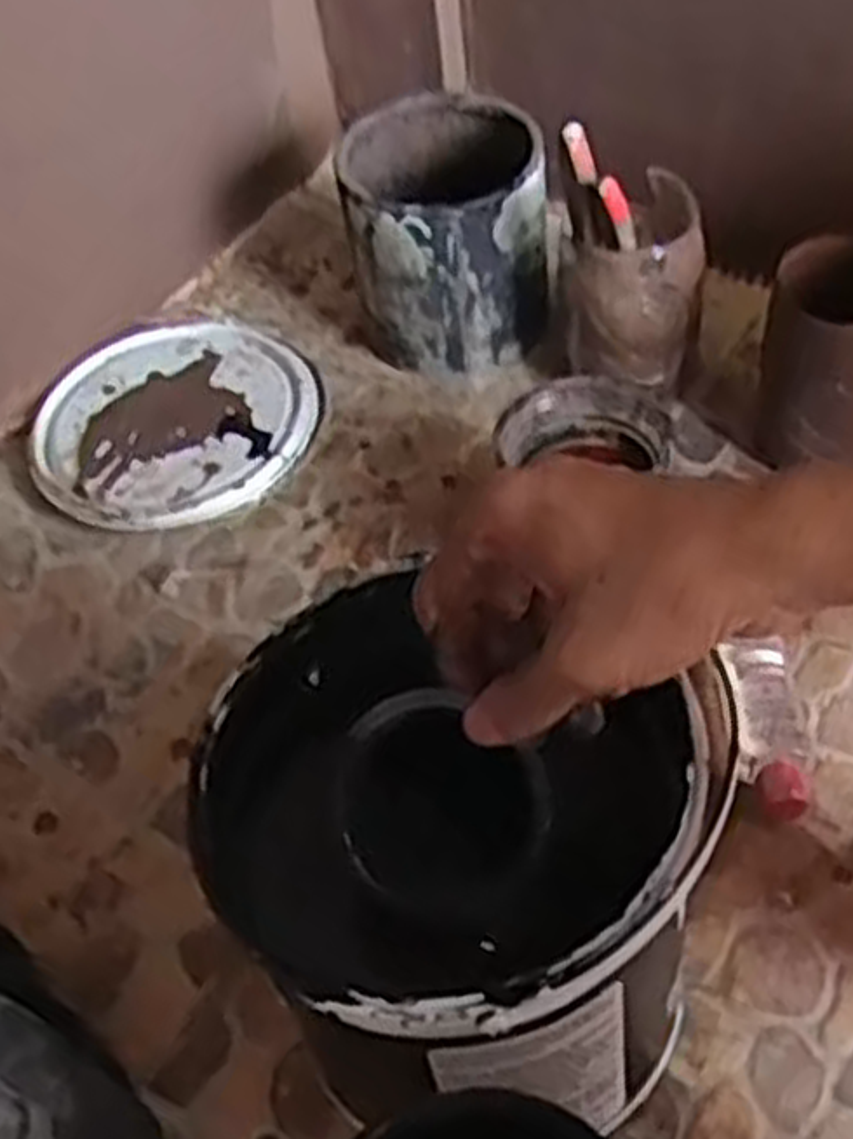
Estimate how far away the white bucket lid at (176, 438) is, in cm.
83.4
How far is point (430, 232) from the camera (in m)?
0.785
